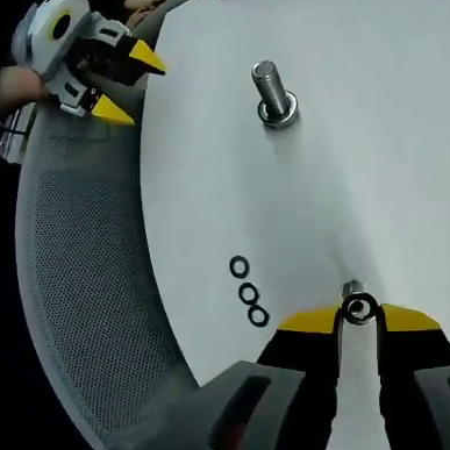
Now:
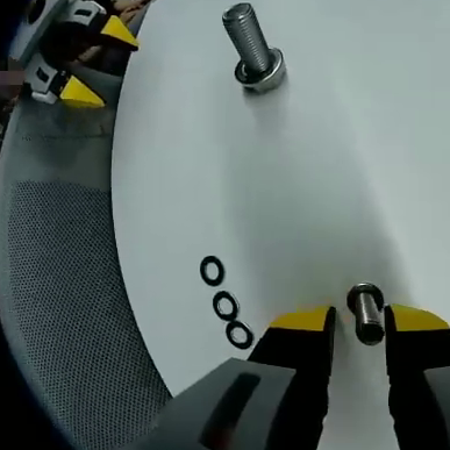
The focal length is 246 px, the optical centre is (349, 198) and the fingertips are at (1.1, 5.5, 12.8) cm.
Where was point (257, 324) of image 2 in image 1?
[273, 308]
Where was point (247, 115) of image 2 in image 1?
[267, 147]
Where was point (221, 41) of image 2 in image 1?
[240, 72]
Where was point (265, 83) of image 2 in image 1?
[283, 123]
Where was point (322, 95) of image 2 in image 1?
[328, 135]
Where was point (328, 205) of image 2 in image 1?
[330, 223]
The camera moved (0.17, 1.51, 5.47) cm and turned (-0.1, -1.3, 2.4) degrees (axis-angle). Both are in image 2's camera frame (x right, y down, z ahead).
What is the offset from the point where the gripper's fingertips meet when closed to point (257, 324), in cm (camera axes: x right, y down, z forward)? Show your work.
In image 1: (273, 308)
Lens distortion: too large to triangulate
Estimated depth ≈ 12.8 cm
Right of the camera ≈ -5.6 cm
Down from the camera ≈ 7.6 cm
From the fingertips = (right, down, depth) - fingertips = (-5.6, 7.6, 12.8) - (1.1, 5.5, 12.8) = (-6.7, 2.1, 0.0) cm
Would the fingertips close on that exact spot? no
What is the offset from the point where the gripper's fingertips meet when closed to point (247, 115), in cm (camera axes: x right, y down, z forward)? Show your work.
In image 1: (267, 147)
Lens distortion: too large to triangulate
Estimated depth ≈ 15.8 cm
Right of the camera ≈ -7.3 cm
Down from the camera ≈ -6.0 cm
From the fingertips = (right, down, depth) - fingertips = (-7.3, -6.0, 15.8) - (1.1, 5.5, 12.8) = (-8.4, -11.5, 3.0) cm
Would the fingertips close on that exact spot? no
